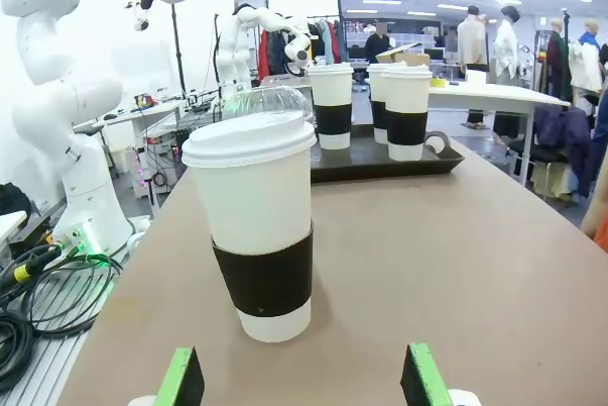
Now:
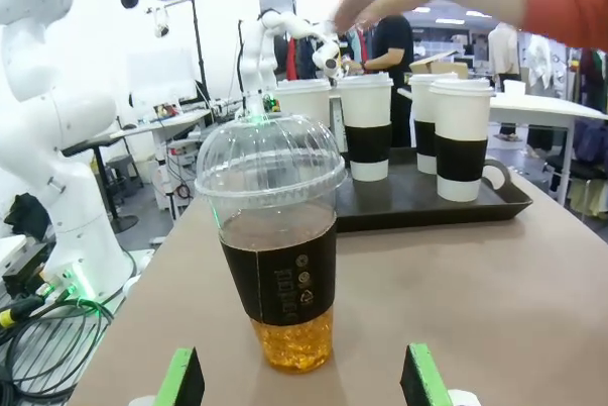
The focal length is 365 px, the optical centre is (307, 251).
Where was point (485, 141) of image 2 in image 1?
[425, 113]
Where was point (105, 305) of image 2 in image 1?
[112, 257]
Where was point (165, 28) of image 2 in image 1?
[145, 22]
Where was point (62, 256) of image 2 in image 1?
[73, 216]
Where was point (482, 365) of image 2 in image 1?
[413, 253]
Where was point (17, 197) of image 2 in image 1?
[1, 187]
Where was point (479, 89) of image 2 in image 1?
[422, 73]
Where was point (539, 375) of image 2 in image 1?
[457, 260]
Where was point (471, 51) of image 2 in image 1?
[442, 42]
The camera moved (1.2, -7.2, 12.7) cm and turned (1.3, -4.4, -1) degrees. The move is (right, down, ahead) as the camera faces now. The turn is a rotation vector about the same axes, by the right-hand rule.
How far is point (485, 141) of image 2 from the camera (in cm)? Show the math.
Same point in image 1: (425, 113)
Lens distortion: too large to triangulate
Estimated depth ≈ 44.1 cm
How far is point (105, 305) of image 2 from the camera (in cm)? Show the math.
Same point in image 1: (112, 257)
Lens distortion: too large to triangulate
Estimated depth ≈ 58.2 cm
